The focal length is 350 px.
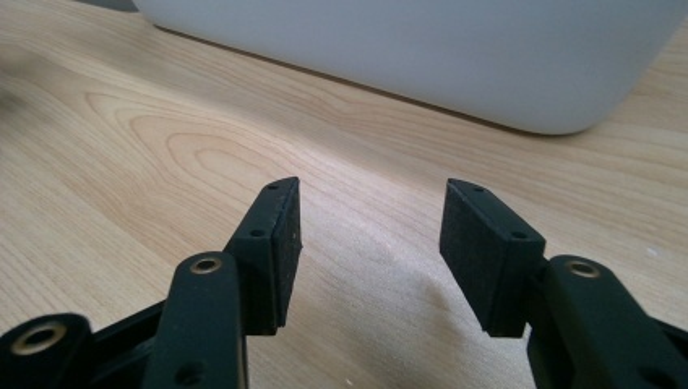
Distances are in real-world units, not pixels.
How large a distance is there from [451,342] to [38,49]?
0.313 meters

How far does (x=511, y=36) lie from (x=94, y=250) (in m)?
0.173

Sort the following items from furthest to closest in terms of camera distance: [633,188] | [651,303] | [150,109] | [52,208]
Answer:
[150,109] > [52,208] > [633,188] > [651,303]

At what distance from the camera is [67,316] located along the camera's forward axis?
5.7cm

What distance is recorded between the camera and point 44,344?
5.2 cm

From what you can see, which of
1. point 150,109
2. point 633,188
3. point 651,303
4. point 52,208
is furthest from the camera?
point 150,109

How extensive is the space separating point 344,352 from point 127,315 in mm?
76

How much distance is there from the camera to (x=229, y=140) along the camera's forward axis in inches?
6.57

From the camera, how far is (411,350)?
0.105 metres

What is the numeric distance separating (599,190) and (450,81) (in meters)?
0.071

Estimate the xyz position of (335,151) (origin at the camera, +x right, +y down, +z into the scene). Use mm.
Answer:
(-3, -20, 156)

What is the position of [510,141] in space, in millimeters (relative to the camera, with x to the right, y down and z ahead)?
(71, -23, 149)

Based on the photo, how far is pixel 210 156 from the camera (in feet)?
0.531

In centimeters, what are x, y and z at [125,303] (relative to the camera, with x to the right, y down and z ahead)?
(-7.6, 3.8, 12.2)

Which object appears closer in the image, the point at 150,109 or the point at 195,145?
the point at 195,145

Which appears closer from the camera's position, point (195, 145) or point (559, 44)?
point (559, 44)

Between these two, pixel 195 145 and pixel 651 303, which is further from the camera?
pixel 195 145

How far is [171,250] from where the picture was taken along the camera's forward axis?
134 mm

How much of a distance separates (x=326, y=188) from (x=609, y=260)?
0.101m

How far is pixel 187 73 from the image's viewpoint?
0.672 feet

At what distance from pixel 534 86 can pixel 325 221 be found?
0.092m

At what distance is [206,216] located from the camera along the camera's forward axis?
0.465 ft

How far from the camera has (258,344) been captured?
110 millimetres
